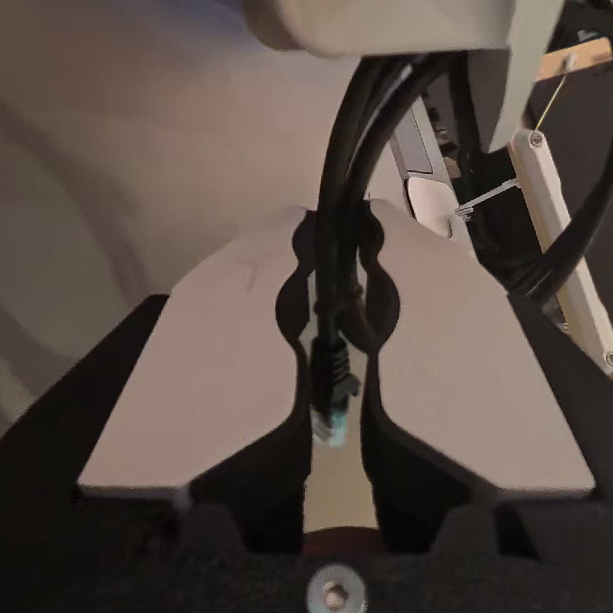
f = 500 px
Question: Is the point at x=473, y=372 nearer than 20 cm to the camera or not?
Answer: yes

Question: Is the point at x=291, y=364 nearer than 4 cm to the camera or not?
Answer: no

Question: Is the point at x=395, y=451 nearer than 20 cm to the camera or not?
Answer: yes

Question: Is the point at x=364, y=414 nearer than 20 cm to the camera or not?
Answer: yes

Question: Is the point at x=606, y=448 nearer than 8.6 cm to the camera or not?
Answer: yes

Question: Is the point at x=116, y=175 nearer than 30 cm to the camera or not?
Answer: yes

